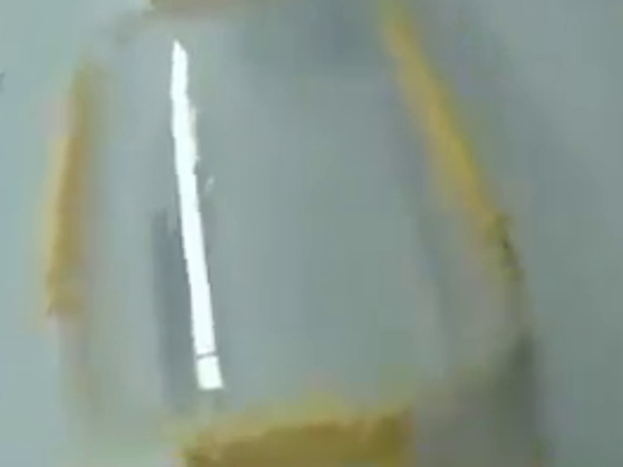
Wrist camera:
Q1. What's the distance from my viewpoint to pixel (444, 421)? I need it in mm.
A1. I'd estimate 191 millimetres.

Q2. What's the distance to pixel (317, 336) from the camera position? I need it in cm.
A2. I'd say 21.6 centimetres.

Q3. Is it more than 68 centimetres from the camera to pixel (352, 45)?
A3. no

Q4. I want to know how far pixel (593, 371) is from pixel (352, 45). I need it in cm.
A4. Roughly 22.9 centimetres.

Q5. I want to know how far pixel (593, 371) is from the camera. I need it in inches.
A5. 7.5 inches.

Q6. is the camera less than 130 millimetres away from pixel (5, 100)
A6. no

